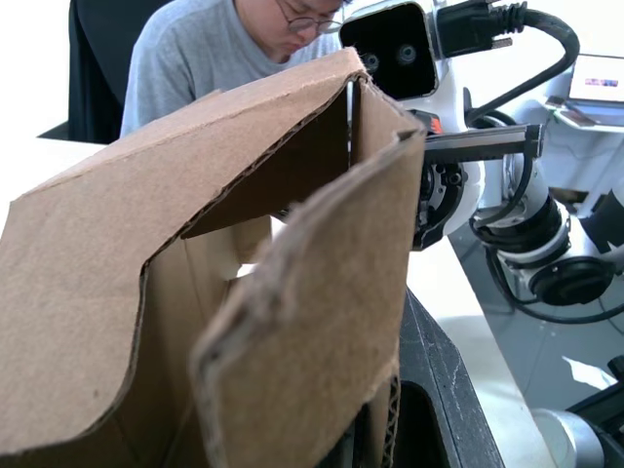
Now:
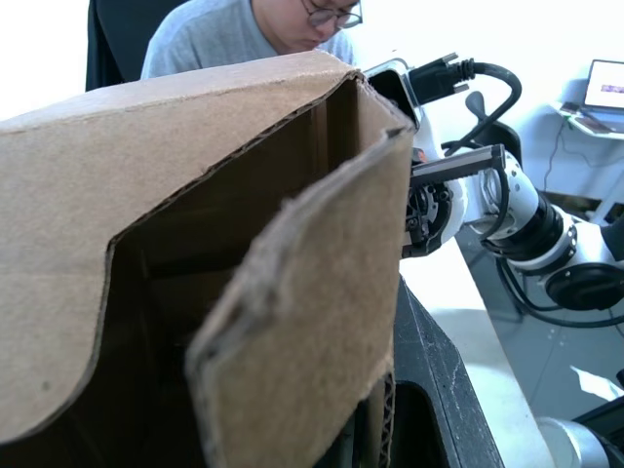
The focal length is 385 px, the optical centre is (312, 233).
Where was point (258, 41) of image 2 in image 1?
[244, 41]
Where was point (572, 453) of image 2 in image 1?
[567, 443]
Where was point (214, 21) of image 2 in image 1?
[199, 23]
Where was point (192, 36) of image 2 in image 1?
[178, 38]
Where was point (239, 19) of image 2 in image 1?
[224, 20]
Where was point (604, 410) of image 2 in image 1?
[596, 399]
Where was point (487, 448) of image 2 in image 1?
on the gripper
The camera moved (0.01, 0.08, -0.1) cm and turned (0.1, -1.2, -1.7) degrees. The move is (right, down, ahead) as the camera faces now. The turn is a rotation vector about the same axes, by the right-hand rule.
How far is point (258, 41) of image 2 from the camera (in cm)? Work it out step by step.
In image 1: (244, 41)
Lens distortion: small
Without the rotation = (244, 41) rotated by (-0.1, 1.2, 1.7) degrees = (258, 41)
Parallax in x = 258 - 258 = 0 px, too small to triangulate
Depth: about 73.9 cm
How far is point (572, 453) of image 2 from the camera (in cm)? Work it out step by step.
In image 1: (567, 443)
Lens distortion: small
Without the rotation = (567, 443) rotated by (-0.1, 1.2, 1.7) degrees = (573, 455)
Parallax in y = 455 - 453 = 2 px, too small to triangulate
Depth: about 37.4 cm
